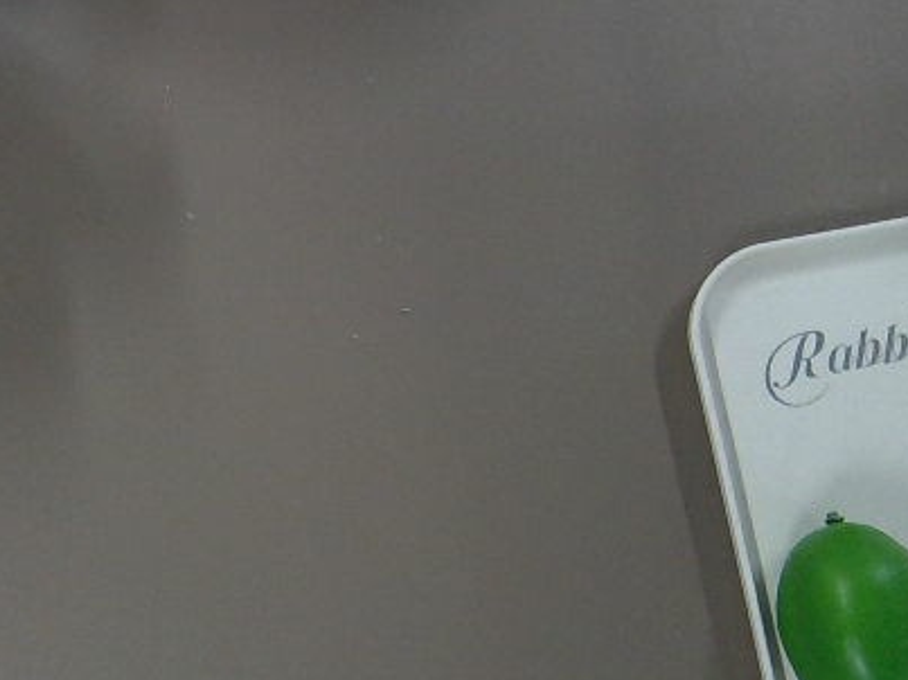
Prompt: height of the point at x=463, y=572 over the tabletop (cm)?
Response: It's 0.0cm up.

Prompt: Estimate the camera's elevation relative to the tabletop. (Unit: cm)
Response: The camera is at 39.7cm.

